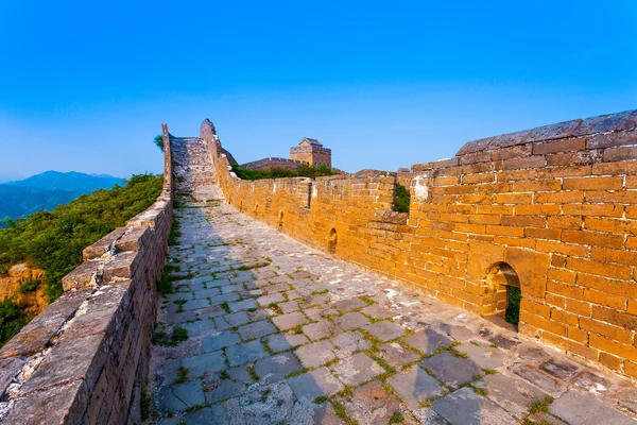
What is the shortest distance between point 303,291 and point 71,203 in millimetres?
16440

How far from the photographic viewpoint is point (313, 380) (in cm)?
230

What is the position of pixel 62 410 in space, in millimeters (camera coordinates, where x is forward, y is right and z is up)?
(1013, -882, -681)

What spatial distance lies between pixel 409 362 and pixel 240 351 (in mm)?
1509

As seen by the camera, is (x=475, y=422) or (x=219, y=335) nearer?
(x=475, y=422)

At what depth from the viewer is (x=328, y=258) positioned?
20.6 feet

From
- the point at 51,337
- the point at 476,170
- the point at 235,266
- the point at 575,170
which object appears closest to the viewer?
the point at 51,337

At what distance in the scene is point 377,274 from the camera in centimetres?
502

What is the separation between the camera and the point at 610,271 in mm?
2365

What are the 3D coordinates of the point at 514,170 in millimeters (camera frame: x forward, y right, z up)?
(3051, 2031, 435)

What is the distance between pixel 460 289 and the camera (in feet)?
12.0

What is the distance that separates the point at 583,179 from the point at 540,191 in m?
0.34

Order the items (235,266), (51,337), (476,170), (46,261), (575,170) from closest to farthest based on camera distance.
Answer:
1. (51,337)
2. (575,170)
3. (476,170)
4. (235,266)
5. (46,261)

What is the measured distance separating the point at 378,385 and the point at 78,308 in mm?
2107

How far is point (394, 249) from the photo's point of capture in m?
4.70

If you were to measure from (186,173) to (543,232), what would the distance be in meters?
21.0

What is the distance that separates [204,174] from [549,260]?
68.6 feet

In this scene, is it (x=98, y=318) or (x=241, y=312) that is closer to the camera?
(x=98, y=318)

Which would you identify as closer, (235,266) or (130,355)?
(130,355)

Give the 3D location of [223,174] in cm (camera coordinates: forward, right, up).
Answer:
(1781, -575, 228)

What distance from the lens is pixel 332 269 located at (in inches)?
213

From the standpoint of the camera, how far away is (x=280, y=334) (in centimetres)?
302

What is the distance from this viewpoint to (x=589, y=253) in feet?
8.16
